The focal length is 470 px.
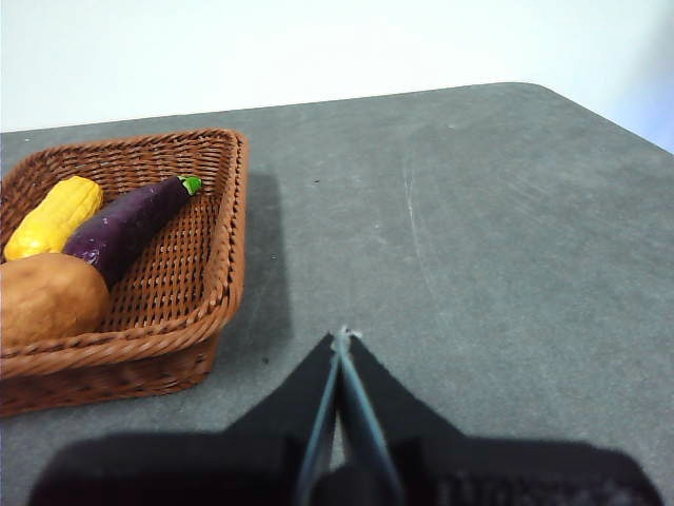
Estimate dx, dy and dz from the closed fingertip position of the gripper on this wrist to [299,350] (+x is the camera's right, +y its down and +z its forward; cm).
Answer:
(-2.8, 3.5, 16.0)

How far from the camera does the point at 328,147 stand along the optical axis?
1.857ft

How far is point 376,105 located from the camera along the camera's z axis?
689mm

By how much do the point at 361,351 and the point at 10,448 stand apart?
0.760ft

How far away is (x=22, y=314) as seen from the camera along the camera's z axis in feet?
0.785

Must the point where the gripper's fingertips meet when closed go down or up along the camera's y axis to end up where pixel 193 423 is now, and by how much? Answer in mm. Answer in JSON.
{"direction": "down", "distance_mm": 65}

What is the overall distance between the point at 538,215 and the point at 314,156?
25.3 cm

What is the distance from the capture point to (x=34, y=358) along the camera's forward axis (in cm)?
21.1

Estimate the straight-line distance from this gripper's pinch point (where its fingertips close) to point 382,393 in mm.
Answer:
41

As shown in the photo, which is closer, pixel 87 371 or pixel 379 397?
pixel 379 397

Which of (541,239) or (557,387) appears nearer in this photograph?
(557,387)

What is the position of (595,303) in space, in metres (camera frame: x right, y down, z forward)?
(0.166, 0.034, 0.316)

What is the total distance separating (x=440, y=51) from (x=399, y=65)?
0.064 meters

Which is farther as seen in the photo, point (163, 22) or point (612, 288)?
point (163, 22)

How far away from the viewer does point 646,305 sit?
0.312 meters

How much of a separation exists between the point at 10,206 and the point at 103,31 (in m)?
0.370

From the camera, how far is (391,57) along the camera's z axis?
700 millimetres

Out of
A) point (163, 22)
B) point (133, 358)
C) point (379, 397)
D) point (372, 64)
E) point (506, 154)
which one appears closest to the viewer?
point (379, 397)

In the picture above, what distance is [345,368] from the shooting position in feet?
0.355

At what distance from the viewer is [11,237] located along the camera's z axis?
0.346 metres

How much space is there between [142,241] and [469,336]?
23.5cm

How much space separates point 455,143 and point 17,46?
573 mm

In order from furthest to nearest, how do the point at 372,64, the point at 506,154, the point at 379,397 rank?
the point at 372,64 > the point at 506,154 > the point at 379,397

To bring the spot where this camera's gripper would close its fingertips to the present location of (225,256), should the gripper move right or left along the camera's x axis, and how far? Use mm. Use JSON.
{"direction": "left", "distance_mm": 65}

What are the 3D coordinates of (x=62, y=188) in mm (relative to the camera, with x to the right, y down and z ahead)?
(-223, -50, 377)

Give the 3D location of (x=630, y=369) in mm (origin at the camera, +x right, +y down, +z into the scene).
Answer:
(161, 67, 270)

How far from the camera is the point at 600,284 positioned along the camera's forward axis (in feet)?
1.089
